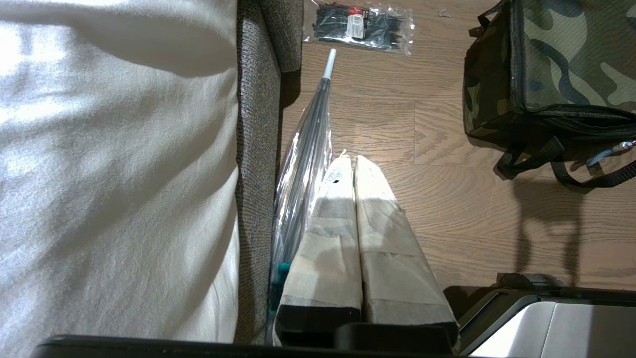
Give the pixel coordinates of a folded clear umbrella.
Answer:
(305, 154)

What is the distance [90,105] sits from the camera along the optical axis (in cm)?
14.5

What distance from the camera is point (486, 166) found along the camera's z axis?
2.111 ft

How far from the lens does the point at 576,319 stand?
0.388m

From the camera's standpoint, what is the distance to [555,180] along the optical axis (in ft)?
2.092

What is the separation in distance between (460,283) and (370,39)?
1.673 ft

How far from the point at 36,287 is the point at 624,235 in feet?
2.779

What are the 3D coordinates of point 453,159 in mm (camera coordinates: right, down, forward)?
(267, -39, 647)

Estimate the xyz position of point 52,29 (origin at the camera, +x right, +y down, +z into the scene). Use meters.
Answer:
(-0.106, -0.060, 0.133)

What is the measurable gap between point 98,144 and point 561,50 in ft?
1.910

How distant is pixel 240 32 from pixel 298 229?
33.4 cm

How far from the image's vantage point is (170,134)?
19.0 centimetres

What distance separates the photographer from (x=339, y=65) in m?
0.677

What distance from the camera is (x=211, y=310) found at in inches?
9.30

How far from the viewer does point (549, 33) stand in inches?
18.71

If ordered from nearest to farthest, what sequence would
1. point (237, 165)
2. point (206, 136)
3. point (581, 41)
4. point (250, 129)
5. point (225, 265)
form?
point (206, 136), point (225, 265), point (237, 165), point (250, 129), point (581, 41)

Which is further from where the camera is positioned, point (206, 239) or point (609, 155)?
point (609, 155)

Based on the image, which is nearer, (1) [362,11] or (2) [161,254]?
(2) [161,254]
